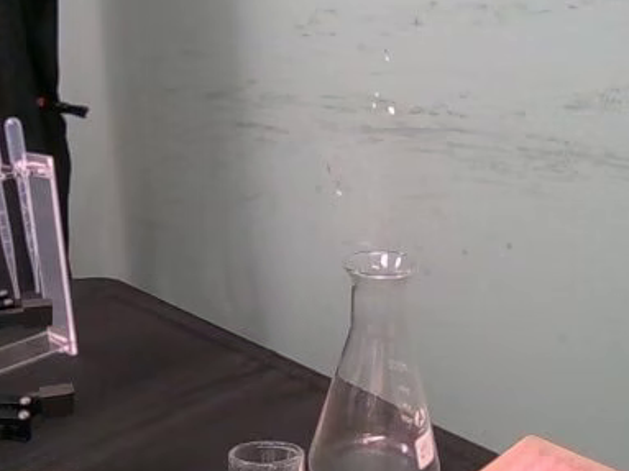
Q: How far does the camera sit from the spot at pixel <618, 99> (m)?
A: 0.625
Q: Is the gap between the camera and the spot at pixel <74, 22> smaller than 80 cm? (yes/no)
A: no
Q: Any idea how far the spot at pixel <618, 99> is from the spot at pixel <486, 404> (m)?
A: 0.373
